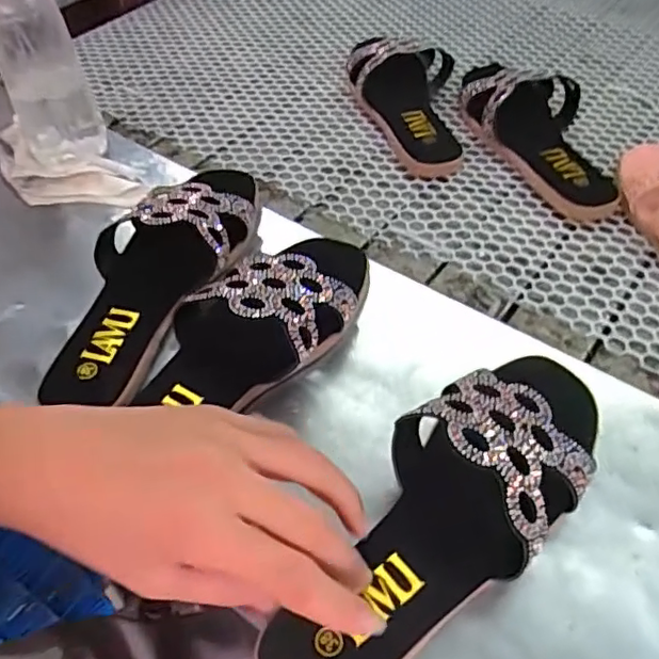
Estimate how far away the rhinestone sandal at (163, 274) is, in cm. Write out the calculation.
Endpoints: (226, 170), (46, 404)
Physical size ≈ 20.6 cm
Apparent size = √((226 - 46)² + (404 - 170)²) = 295 px
Focal length ≈ 620 px
Distance = focal length · physical size / apparent size = 620 · 20.6 / 295 = 43.3 cm
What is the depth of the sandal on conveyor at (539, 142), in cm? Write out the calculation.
Endpoints: (473, 67), (618, 207)
Physical size ≈ 18.7 cm
Apparent size = √((618 - 473)² + (207 - 67)²) = 202 px
Distance = focal length · physical size / apparent size = 620 · 18.7 / 202 = 57.4 cm
